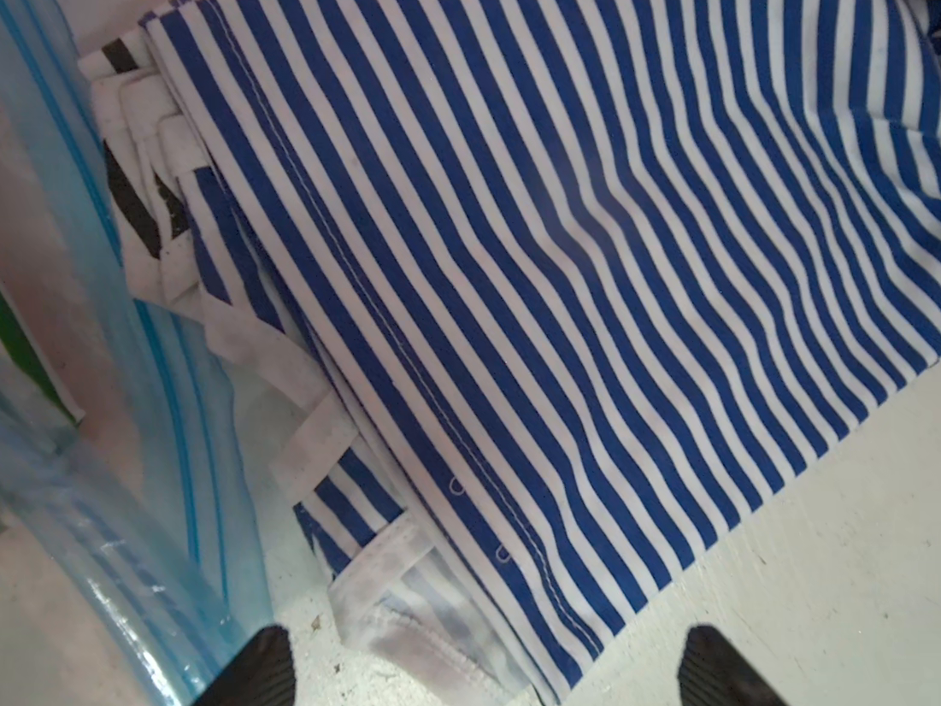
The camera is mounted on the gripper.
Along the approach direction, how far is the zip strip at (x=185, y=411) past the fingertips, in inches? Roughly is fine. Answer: Roughly 3 in ahead of the tips.
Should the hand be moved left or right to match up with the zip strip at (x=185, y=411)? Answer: Looks like left.
